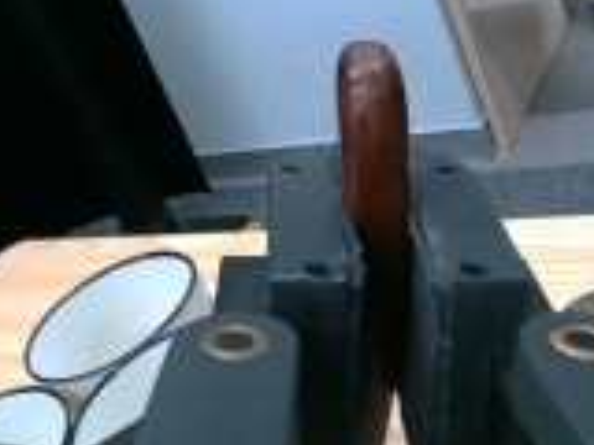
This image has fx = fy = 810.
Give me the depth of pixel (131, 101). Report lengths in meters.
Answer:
From where the picture was taken, pixel (131, 101) is about 1.680 m away.
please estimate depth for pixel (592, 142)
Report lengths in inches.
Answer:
Pixel (592, 142) has a depth from the camera of 61.8 in.
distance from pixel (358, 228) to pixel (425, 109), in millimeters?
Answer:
Going straight from pixel (358, 228) to pixel (425, 109) covers 1658 mm.
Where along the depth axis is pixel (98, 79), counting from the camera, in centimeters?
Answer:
Pixel (98, 79) sits 167.0 cm from the camera.
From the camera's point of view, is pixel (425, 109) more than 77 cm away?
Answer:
yes
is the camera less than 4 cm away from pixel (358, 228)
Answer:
no
